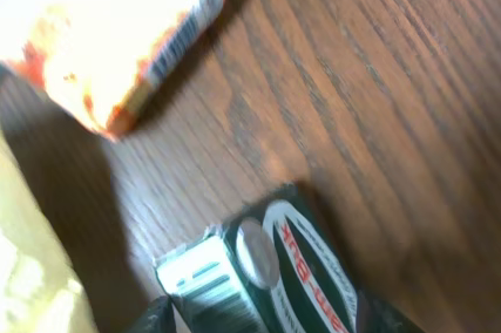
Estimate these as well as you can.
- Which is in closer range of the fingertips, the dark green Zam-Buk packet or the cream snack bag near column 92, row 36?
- The dark green Zam-Buk packet.
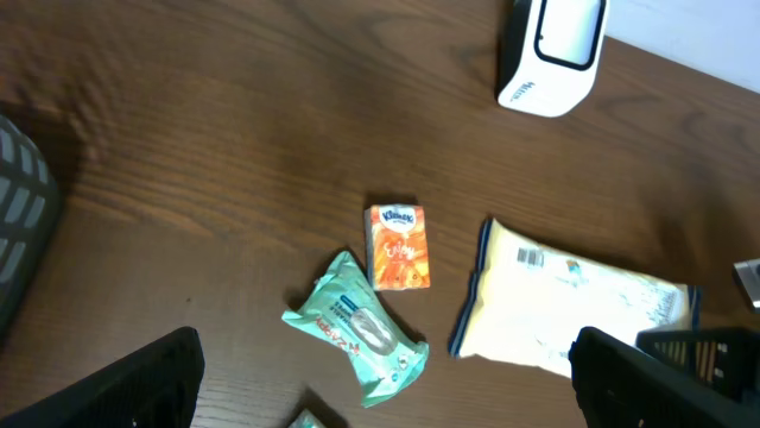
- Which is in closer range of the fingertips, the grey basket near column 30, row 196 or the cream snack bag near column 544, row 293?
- The grey basket.
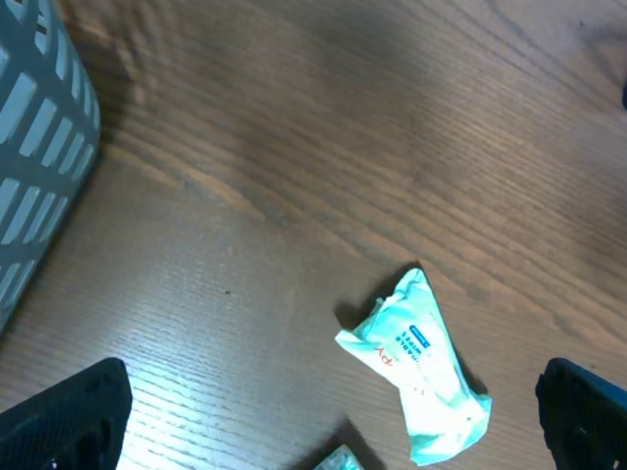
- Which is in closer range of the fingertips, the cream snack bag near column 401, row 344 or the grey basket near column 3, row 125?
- The grey basket.
